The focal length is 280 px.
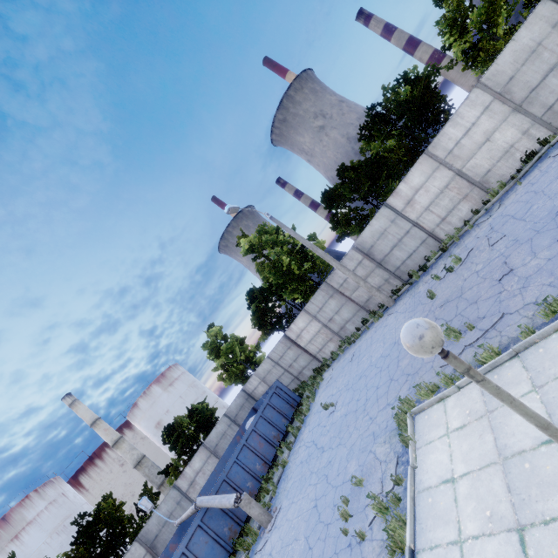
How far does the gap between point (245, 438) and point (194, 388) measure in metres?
43.7

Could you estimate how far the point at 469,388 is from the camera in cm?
640

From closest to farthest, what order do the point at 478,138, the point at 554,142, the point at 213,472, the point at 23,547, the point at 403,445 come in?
the point at 403,445
the point at 554,142
the point at 478,138
the point at 213,472
the point at 23,547

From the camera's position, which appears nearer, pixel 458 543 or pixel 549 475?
pixel 549 475

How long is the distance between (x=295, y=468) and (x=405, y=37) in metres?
102

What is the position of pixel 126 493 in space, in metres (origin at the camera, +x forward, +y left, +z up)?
(67.88, 37.01, -52.28)

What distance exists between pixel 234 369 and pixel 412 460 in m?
22.1

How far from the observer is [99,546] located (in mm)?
15617

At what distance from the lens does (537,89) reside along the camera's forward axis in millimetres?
10883

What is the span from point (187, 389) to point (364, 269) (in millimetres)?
48774

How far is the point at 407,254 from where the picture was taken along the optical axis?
15.3 meters

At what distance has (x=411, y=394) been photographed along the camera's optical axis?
8266 millimetres

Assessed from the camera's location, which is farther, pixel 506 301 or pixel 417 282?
pixel 417 282

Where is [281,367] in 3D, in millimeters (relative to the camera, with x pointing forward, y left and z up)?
(22516, -176, -7142)

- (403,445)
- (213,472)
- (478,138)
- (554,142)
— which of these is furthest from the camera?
(213,472)

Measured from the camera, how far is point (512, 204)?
10617mm

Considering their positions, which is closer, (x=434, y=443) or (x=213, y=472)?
(x=434, y=443)

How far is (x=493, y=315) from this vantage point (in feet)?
23.8

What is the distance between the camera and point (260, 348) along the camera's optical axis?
1105 inches

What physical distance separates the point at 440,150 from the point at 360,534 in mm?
14578

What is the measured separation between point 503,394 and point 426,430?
5640mm

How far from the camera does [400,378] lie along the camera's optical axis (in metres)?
9.45

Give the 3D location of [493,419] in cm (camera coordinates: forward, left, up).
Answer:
(532, -410, -269)
